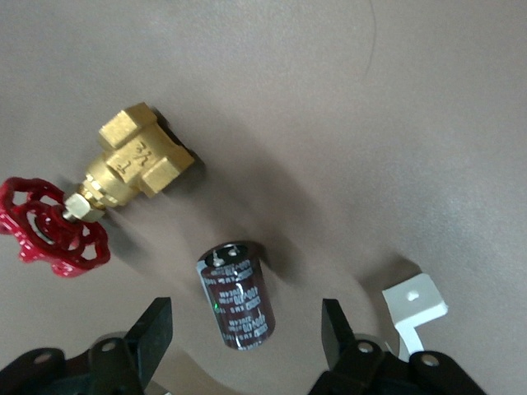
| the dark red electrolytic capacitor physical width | 1.1 inches |
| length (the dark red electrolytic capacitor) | 2.1 inches |
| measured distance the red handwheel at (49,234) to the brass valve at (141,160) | 1.9 inches |
